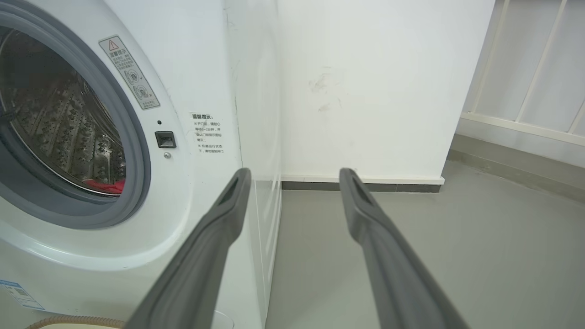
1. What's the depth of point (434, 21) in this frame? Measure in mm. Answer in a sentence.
Point (434, 21) lies at roughly 716 mm from the camera.
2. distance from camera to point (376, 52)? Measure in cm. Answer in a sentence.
The camera sees point (376, 52) at a depth of 77.0 cm.
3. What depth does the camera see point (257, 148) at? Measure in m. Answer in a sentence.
From where the picture was taken, point (257, 148) is about 0.367 m away.
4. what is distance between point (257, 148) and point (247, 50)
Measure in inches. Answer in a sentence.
In the real scene, point (257, 148) and point (247, 50) are separated by 5.7 in, point to point.
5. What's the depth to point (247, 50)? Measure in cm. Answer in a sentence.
The distance from the camera to point (247, 50) is 28.7 cm.
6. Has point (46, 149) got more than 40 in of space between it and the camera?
no
